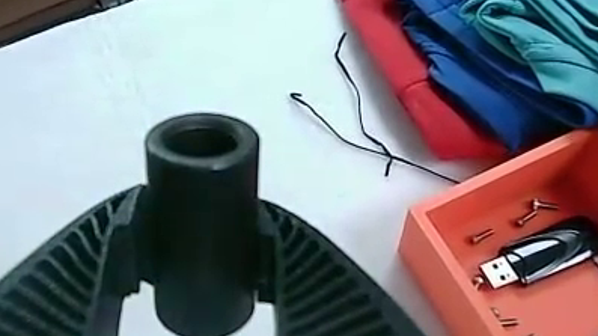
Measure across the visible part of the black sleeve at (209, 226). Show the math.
True span ≈ 2.3 cm
Edge pixels: (143, 226), (259, 226)
Span in the image = 259 − 143 = 116 px
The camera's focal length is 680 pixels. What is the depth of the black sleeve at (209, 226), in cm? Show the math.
Depth = focal length × true span / span in the image = 680 × 2.3 / 116 = 13.5 cm
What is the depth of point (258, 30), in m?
0.420
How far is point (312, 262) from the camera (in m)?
0.115
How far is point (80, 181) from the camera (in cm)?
38.0
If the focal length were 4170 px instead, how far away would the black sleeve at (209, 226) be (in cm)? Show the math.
Depth = focal length × true span / span in the image = 4170 × 2.3 / 116 = 82.7 cm
